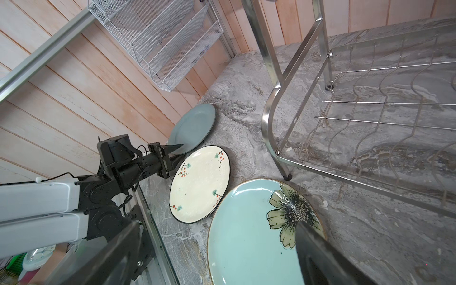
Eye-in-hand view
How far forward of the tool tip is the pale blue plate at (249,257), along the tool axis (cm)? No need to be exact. approximately 10 centimetres
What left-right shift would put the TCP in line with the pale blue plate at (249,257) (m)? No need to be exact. right: 0.05 metres
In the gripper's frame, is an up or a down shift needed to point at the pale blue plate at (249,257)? down
